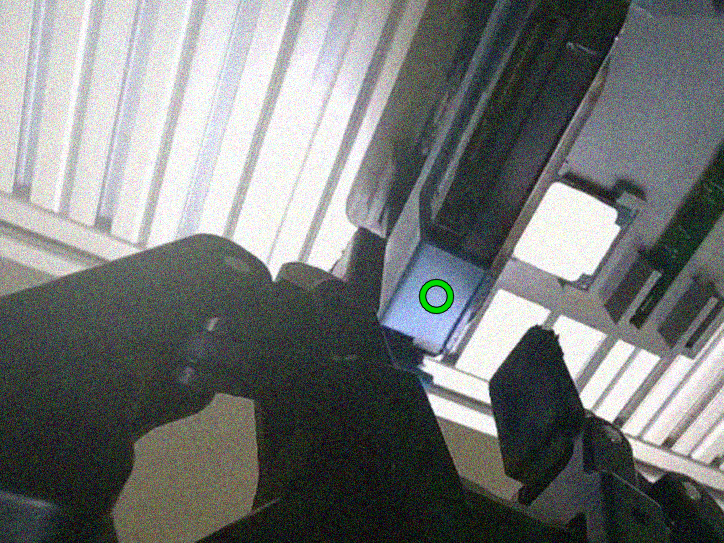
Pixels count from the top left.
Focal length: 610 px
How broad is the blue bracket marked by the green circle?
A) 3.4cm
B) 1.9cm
B) 1.9cm

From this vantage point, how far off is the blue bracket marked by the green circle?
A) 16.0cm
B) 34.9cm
A) 16.0cm

